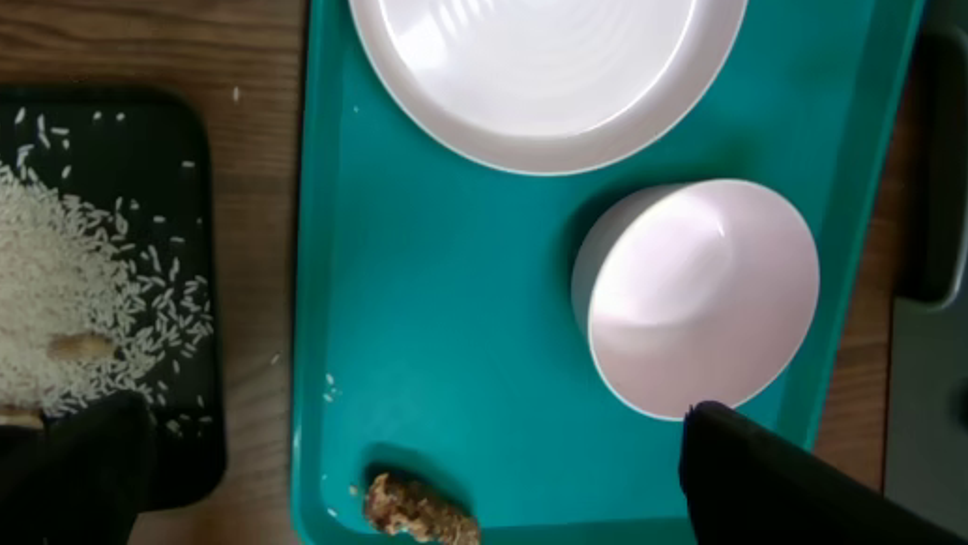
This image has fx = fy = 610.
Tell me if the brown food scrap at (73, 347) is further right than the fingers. no
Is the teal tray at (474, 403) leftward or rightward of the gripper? right
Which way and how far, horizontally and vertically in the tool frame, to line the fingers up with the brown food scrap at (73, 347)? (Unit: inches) 6.3 inches left / 4.2 inches down
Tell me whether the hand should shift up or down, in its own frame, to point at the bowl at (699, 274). down
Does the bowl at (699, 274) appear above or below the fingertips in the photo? above
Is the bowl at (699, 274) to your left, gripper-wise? no
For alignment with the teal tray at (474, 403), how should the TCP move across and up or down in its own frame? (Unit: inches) 1.2 inches right / 6.5 inches down
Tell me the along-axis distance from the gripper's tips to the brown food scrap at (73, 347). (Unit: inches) 6.0 inches
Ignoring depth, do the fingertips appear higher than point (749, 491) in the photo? yes
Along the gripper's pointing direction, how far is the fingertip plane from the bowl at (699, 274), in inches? 8.2 inches
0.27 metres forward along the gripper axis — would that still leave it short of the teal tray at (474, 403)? no
